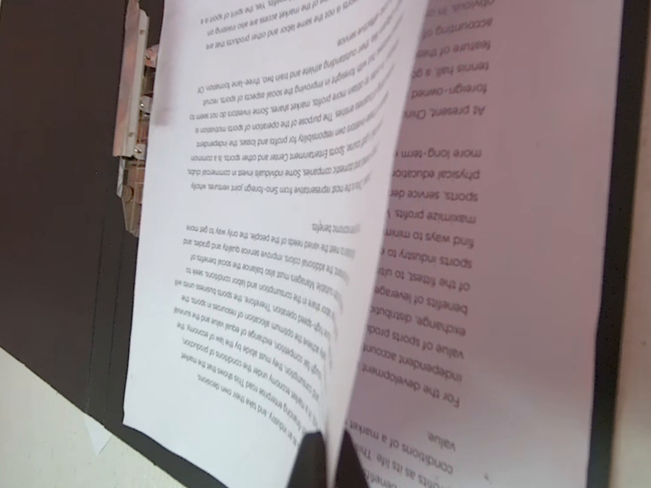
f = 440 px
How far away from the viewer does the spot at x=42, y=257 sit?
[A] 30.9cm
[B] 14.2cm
A
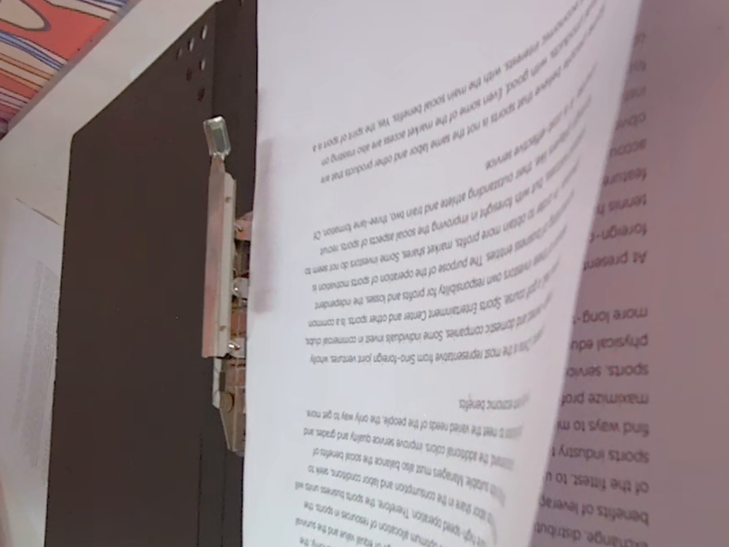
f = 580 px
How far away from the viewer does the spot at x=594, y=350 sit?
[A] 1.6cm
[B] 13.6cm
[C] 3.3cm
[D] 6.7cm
B
